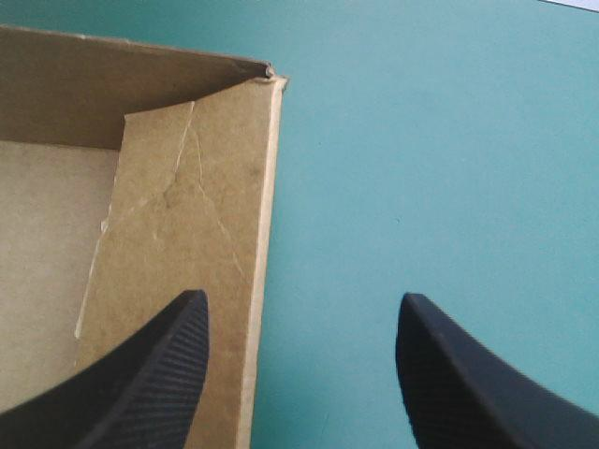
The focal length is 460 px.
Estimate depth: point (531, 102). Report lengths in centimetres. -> 33.4 cm
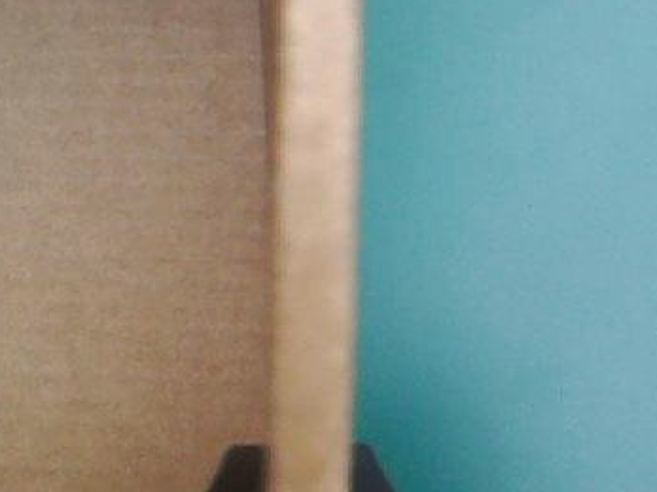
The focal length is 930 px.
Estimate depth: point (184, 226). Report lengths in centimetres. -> 14.2 cm
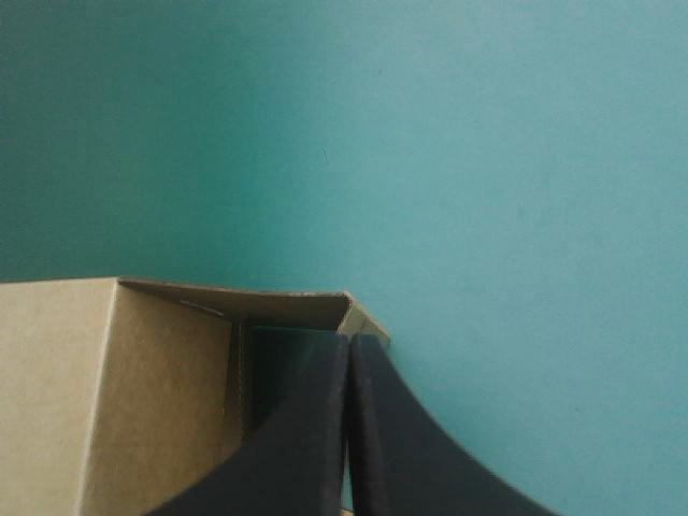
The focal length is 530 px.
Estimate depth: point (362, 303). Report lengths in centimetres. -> 40.2 cm
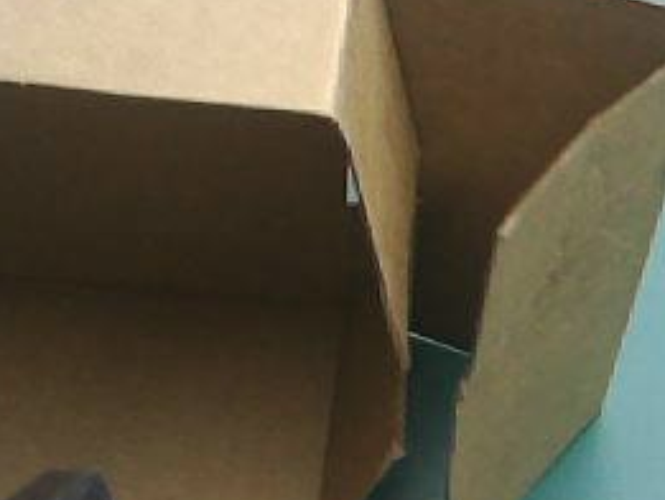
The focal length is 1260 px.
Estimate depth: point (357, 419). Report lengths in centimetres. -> 43.6 cm
